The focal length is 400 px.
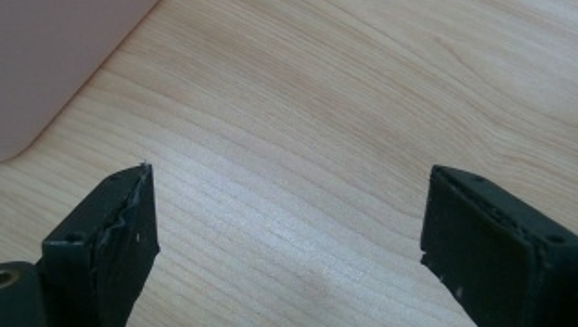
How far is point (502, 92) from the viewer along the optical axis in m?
0.210

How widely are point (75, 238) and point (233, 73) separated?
0.477ft

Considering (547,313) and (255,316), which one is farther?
(255,316)

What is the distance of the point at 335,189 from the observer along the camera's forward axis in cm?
18.0

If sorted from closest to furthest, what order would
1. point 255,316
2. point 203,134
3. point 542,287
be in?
point 542,287 → point 255,316 → point 203,134

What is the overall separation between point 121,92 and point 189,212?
69 millimetres

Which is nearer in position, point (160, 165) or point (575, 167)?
point (160, 165)

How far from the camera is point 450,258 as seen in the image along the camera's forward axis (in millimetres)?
91

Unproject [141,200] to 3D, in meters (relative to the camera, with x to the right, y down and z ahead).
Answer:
(-0.032, 0.008, 0.085)

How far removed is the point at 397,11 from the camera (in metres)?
0.222

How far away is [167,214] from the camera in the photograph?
167mm

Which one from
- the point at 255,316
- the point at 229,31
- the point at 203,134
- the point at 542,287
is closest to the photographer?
the point at 542,287

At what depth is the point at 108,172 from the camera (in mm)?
171

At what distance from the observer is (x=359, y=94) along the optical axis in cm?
20.0

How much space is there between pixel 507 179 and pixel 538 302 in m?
0.137

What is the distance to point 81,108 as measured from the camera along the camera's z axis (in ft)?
0.590

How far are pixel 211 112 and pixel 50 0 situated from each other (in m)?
0.079

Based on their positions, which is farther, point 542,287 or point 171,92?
point 171,92

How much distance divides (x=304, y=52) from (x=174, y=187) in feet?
0.313

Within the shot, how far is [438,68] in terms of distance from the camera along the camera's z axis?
21.1 centimetres

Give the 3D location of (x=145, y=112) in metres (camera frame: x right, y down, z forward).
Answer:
(-0.068, -0.024, 0.183)

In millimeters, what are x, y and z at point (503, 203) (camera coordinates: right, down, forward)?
(41, 8, 80)

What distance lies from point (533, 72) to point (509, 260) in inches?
7.11
